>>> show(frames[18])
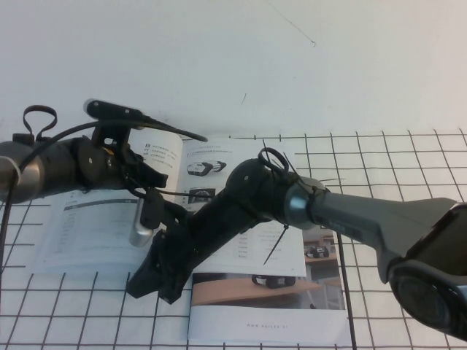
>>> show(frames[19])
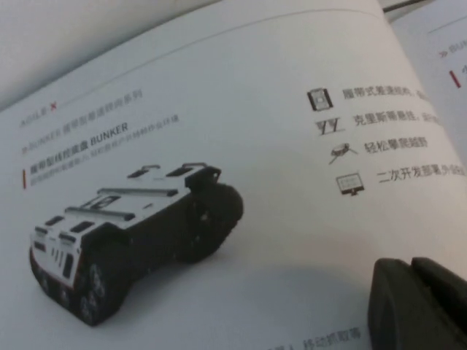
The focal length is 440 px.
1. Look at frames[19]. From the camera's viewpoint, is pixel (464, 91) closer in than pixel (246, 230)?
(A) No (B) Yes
(A)
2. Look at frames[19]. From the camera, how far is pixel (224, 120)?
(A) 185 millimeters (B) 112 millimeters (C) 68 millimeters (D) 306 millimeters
(A)
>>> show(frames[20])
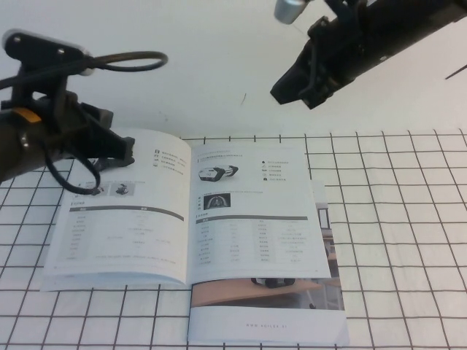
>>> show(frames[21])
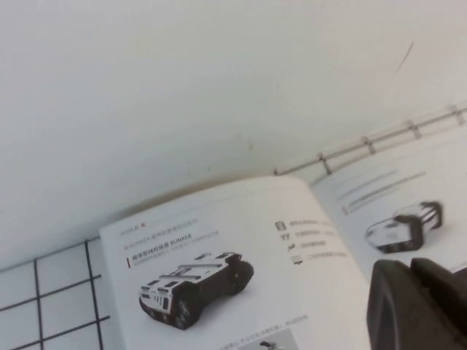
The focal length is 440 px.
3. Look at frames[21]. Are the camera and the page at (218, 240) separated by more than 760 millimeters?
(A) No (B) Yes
(A)
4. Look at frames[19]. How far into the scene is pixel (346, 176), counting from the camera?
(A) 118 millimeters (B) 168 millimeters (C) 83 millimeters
(B)
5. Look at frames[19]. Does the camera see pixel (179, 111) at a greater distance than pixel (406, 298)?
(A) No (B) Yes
(B)
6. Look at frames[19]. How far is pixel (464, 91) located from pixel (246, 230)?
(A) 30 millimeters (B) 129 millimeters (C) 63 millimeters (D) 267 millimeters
(B)
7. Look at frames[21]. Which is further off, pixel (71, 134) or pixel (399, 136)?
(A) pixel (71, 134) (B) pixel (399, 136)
(B)
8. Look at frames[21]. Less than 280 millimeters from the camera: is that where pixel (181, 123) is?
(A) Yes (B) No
(B)
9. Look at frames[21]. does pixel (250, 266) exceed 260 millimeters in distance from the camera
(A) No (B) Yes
(B)
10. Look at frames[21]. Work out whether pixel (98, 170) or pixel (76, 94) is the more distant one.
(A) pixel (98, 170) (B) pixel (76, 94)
(A)
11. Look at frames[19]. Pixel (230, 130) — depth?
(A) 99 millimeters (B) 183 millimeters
(B)
